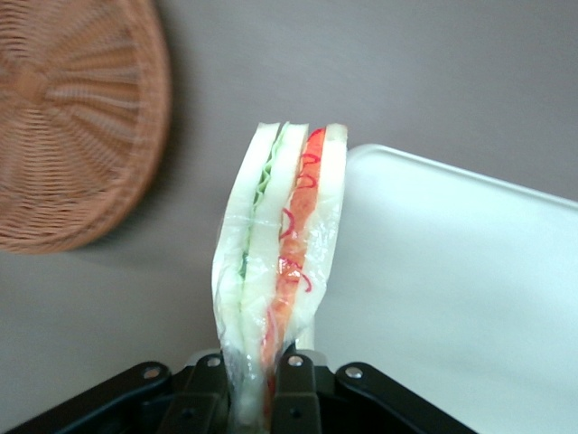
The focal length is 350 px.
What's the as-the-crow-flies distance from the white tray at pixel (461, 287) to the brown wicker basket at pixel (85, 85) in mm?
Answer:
About 389 mm.
